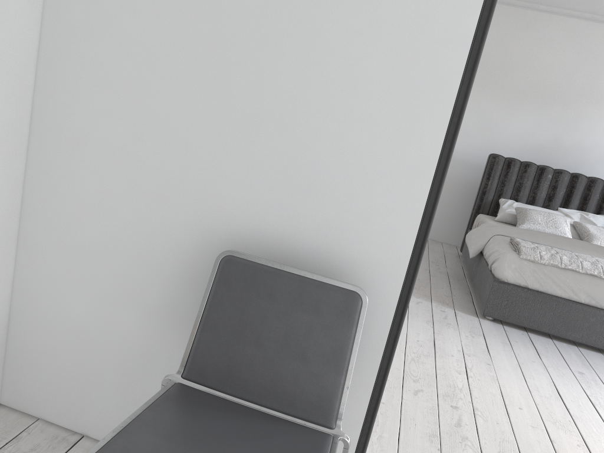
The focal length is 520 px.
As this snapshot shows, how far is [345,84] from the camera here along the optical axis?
4.48 ft

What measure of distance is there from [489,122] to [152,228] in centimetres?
524

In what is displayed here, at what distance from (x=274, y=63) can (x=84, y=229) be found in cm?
77

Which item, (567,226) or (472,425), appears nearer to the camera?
(472,425)

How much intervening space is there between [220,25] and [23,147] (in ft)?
2.35

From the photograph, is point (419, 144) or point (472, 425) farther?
point (472, 425)

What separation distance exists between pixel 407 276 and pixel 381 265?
0.25 metres

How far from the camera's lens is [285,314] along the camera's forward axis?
136 centimetres

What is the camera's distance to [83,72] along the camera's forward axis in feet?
4.99

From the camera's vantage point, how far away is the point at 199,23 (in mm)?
1423

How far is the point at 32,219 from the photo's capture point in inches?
64.8

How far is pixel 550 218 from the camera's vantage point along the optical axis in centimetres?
495

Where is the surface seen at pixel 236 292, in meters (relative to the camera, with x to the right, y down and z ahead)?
(-0.17, 0.18, 1.38)

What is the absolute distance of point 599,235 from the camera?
4854 millimetres

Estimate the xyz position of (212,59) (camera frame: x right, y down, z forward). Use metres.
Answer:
(-0.24, -0.45, 1.43)

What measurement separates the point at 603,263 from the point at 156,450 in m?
3.63

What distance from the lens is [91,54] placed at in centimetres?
151

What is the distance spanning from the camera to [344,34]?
134 cm

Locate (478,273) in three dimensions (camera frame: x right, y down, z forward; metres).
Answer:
(1.50, 0.42, 4.47)

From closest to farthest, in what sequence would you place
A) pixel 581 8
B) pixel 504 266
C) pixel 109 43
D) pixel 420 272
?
1. pixel 109 43
2. pixel 504 266
3. pixel 420 272
4. pixel 581 8

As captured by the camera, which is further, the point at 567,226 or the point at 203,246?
the point at 567,226

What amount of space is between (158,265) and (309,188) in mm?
525

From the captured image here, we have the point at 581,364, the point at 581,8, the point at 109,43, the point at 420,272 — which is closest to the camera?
the point at 109,43
